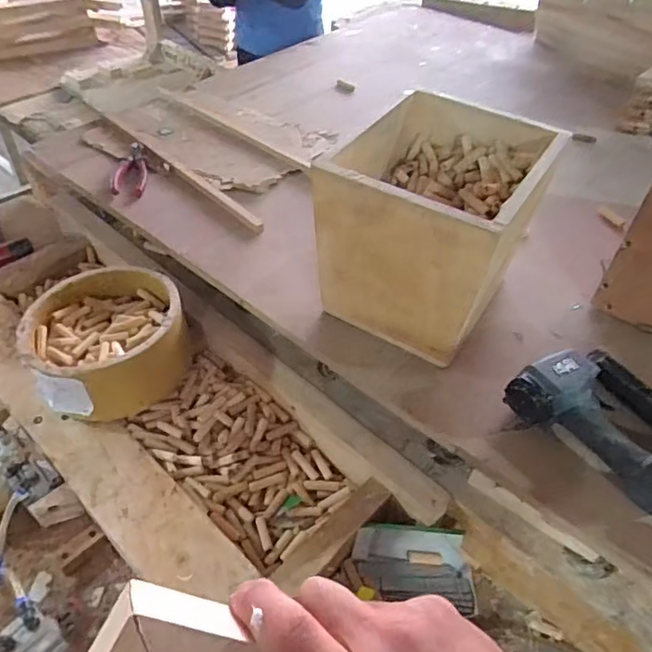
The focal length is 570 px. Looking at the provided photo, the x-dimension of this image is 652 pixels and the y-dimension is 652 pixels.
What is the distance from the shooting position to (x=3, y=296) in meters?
0.986

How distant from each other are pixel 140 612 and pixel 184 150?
1.016 meters

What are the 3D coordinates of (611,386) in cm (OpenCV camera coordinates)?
(35.0, 7.4, 69.5)

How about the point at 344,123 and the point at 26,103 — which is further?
the point at 26,103

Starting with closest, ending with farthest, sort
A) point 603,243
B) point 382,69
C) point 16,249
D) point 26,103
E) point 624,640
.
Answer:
1. point 624,640
2. point 603,243
3. point 16,249
4. point 382,69
5. point 26,103

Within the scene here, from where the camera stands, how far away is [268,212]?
95.1cm

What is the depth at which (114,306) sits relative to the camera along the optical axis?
88.0 centimetres

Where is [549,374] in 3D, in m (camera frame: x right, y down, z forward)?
(0.258, 0.056, 0.654)

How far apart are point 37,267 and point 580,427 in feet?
3.042

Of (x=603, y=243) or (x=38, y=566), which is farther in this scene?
(x=603, y=243)

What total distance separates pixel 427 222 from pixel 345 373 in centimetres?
23.8

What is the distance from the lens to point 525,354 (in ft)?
2.504

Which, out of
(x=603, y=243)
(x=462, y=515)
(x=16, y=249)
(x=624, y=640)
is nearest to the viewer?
(x=624, y=640)

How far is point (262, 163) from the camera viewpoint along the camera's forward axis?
1075mm

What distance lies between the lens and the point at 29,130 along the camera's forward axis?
1537 millimetres

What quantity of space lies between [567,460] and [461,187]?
1.186 ft

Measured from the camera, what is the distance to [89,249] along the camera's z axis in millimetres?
1070

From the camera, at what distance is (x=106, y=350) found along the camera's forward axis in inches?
30.89

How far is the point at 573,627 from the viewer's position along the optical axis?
0.661m

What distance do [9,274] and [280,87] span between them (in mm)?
728

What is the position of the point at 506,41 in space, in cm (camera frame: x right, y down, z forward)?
(53.1, -83.8, 166.7)

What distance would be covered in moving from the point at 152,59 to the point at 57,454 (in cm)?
149.5

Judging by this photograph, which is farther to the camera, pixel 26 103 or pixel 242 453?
pixel 26 103
